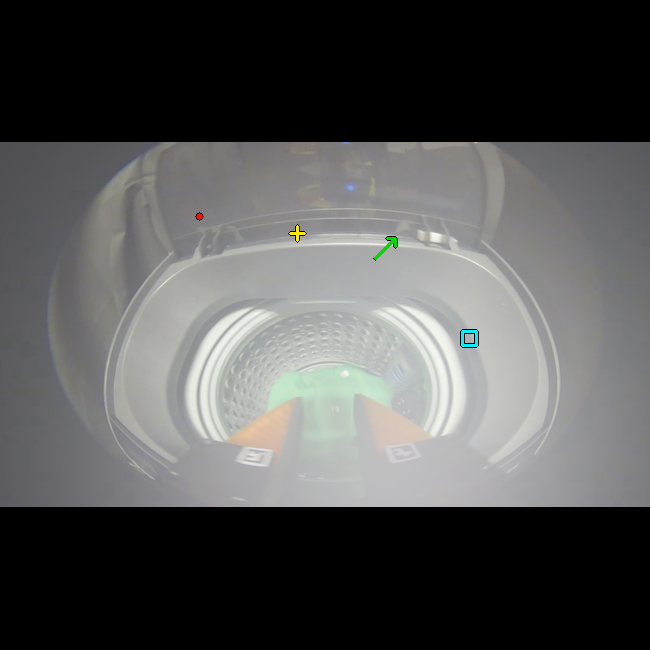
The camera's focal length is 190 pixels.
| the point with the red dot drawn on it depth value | 15.1 centimeters |
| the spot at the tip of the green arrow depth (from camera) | 17.0 centimeters |
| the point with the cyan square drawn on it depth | 17.2 centimeters |
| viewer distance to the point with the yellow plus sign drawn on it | 18.1 centimeters |
